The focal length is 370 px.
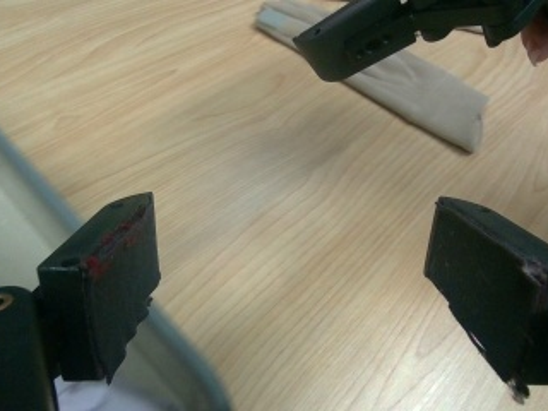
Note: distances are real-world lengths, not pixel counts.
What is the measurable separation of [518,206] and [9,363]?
33.7 cm

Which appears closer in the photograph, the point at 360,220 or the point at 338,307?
the point at 338,307

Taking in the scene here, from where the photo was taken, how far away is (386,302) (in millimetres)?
234

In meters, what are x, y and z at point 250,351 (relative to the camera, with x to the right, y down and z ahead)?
(-0.013, 0.081, 0.204)

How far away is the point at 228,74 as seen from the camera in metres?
0.329

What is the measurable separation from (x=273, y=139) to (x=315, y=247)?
9.6 centimetres

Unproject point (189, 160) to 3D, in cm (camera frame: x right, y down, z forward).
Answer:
(-6.2, -3.3, 27.0)

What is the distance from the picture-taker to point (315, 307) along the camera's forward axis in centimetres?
22.5

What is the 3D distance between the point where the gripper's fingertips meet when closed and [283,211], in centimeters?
14.4

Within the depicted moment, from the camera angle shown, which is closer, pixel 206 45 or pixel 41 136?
pixel 41 136

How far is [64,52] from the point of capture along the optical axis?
31.1 cm

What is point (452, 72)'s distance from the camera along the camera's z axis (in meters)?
0.383

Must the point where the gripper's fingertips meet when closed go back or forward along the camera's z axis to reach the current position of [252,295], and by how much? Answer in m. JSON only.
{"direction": "forward", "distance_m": 0.108}

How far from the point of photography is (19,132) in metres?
0.258

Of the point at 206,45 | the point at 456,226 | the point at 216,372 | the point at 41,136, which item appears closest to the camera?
the point at 456,226

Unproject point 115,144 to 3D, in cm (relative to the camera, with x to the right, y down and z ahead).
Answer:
(-11.6, -4.4, 26.6)

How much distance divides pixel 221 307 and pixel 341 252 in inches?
3.42

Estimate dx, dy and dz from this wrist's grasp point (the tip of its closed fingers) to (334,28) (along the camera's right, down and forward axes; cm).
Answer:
(1.7, -7.1, 2.0)

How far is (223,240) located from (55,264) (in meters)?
0.176

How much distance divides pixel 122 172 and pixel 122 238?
196 mm

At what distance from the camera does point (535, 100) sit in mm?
379

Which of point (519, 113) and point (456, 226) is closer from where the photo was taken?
point (456, 226)

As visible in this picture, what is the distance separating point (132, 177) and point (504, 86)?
1.217 ft

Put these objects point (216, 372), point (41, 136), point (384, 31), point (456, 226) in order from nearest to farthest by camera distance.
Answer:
1. point (456, 226)
2. point (384, 31)
3. point (216, 372)
4. point (41, 136)

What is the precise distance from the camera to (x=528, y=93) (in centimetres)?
38.5

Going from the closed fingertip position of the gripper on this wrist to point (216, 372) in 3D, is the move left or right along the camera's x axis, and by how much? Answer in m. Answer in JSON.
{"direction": "left", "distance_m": 0.035}

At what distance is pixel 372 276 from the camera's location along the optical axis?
0.242 meters
